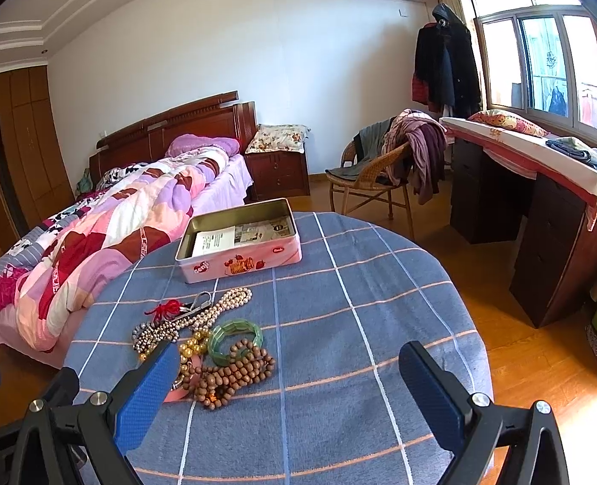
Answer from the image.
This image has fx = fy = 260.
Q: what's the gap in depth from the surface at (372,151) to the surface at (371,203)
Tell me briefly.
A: Looks like 1.5 feet.
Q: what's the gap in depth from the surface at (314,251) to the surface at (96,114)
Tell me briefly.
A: Looks like 5.6 feet.
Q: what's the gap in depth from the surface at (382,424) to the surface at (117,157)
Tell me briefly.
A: Looks like 6.7 feet.
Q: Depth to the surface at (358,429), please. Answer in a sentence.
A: The camera is 0.6 feet from the surface at (358,429).
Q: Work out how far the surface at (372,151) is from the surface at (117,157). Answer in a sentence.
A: I'd say 8.3 feet.
